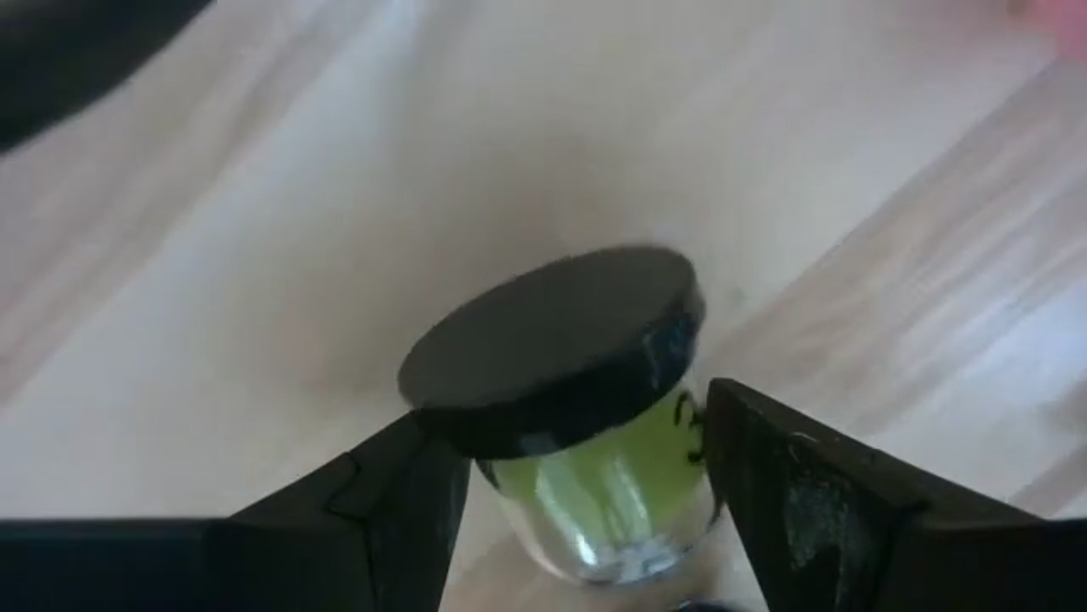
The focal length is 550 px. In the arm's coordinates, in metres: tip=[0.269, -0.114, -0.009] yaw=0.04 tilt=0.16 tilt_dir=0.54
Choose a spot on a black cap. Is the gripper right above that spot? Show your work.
Black cap: at (556, 356)
Where the gripper would land: (597, 407)
Gap right in the image ≈ -0.013 m
Gap up in the image ≈ 0.022 m
Image right, in the arm's axes = (cos(yaw), sin(yaw)) = (cos(0.04), sin(0.04)) = (0.999, 0.040)
Image up, in the arm's axes = (-sin(yaw), cos(yaw)) = (-0.040, 0.999)
Move = gap right × image right + gap up × image up = -0.013 × (0.999, 0.040) + 0.022 × (-0.040, 0.999) = (-0.014, 0.021) m
New position = tip + move = (0.269, -0.114) + (-0.014, 0.021) = (0.255, -0.093) m
Distance to move = √((-0.014)² + 0.021²) = 0.025 m
Lined up (within 0.02 m)? 0.025 ≥ 0.02, so no
